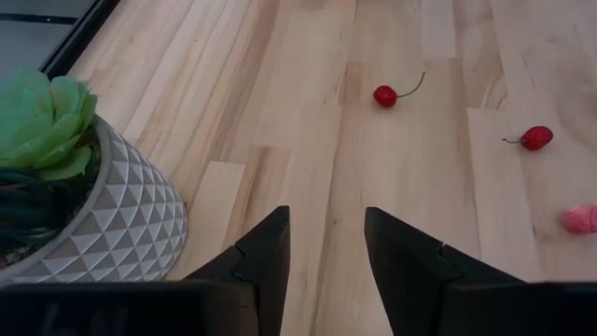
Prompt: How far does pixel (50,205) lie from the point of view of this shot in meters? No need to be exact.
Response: 0.16 m

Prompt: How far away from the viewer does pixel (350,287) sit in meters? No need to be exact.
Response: 0.26 m

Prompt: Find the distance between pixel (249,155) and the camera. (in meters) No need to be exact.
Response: 0.33 m

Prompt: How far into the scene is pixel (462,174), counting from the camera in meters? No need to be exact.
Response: 0.30 m

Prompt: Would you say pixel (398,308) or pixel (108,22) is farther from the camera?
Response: pixel (108,22)

